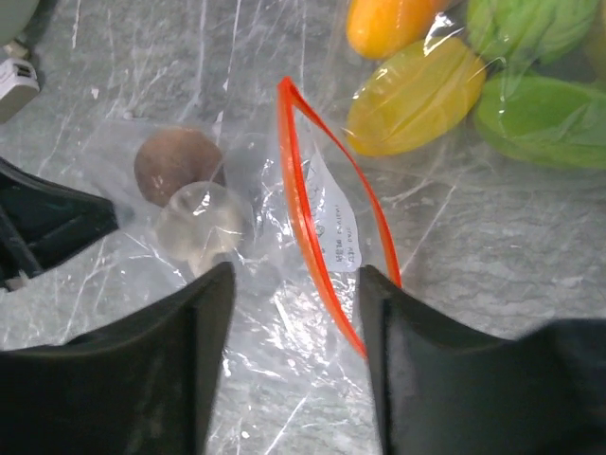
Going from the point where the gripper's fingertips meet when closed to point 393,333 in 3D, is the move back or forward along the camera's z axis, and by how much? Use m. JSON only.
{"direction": "back", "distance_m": 0.072}

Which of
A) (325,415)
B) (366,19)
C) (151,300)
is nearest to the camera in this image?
(366,19)

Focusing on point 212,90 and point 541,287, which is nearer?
point 541,287

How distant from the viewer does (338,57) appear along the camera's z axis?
0.30m

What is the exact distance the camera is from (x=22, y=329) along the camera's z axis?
0.50 m

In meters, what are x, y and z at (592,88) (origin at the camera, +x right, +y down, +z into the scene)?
(0.142, -0.069, 0.186)

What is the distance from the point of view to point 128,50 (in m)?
0.39

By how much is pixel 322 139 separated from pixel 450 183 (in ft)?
0.35

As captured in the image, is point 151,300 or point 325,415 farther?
point 151,300

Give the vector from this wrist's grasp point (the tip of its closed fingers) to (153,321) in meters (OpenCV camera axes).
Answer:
(-0.033, 0.006, -0.063)

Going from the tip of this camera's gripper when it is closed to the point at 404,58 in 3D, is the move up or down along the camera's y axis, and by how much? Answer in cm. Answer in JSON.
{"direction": "up", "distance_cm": 12.0}

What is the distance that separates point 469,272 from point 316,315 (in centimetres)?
12.8

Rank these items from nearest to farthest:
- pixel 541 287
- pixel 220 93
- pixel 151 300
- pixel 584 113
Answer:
1. pixel 584 113
2. pixel 541 287
3. pixel 220 93
4. pixel 151 300

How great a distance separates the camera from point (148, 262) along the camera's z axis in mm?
397

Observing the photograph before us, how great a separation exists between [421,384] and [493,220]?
24.1cm

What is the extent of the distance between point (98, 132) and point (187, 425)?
43.3 cm

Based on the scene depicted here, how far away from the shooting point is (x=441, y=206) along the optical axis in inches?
10.77

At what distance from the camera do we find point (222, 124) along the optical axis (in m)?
0.35

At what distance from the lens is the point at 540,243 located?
24.9 centimetres

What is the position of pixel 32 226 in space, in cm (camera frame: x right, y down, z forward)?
(-19.4, 0.1, 25.8)

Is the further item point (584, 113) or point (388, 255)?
point (388, 255)

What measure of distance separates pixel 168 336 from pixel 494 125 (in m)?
0.21

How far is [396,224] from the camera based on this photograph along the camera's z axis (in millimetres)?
288

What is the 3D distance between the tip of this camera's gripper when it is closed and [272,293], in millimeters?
194

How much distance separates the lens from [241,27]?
0.33 metres

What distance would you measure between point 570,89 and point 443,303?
0.16 m

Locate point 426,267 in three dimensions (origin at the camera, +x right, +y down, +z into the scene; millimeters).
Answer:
(88, 32, 280)
